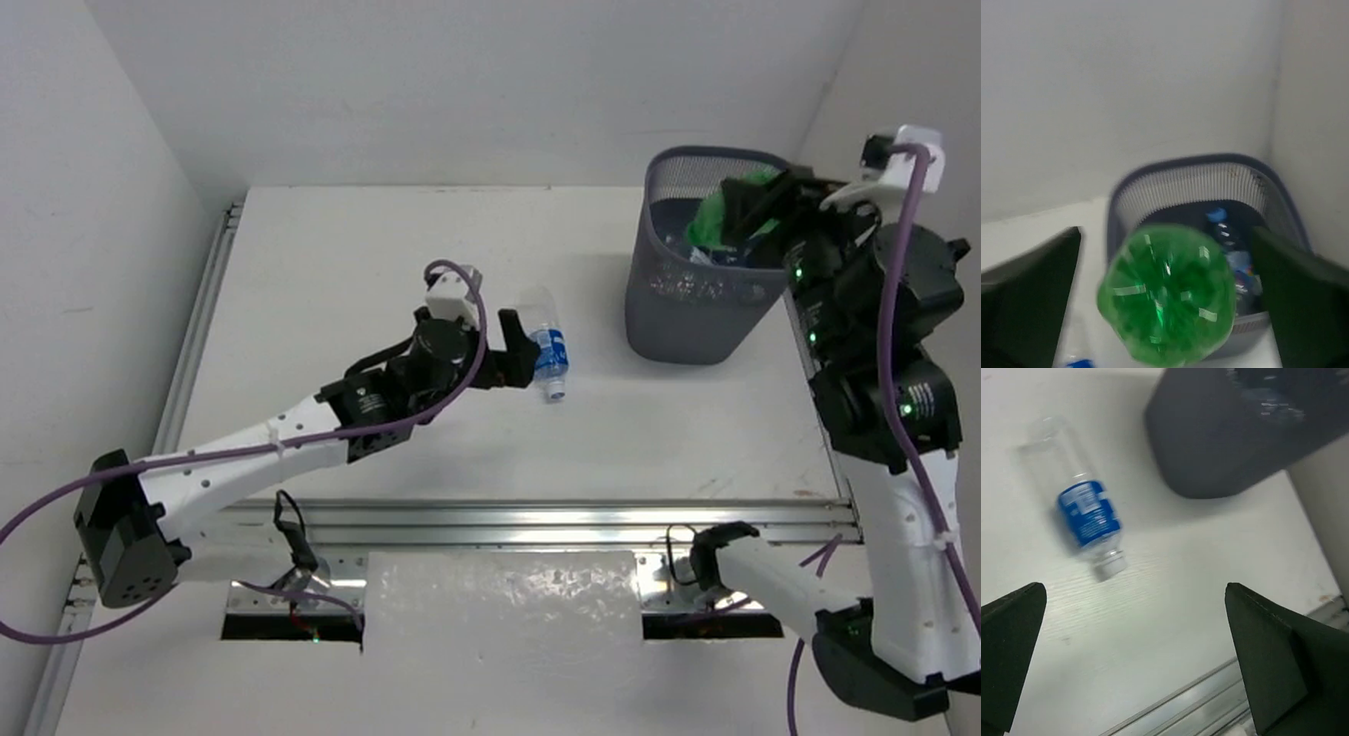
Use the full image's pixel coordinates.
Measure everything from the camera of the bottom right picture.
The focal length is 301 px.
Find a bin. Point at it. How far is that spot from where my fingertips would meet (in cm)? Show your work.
Where the fingertips would meet: pixel (1134, 589), depth ~ 14.9 cm
Bin: pixel (1221, 445), depth ~ 37.1 cm
Forward = object depth - fingertip depth = 37.1 - 14.9 = 22.2 cm
Right of the fingertips ~ 9.9 cm
Down from the fingertips ~ -15.5 cm
Straight-line distance = sqrt(forward**2 + right**2 + down**2) = sqrt(22.2**2 + 9.9**2 + (-15.5)**2) = 28.8 cm
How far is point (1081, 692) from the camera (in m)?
0.346
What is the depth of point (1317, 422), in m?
0.310
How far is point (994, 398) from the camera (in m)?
0.405
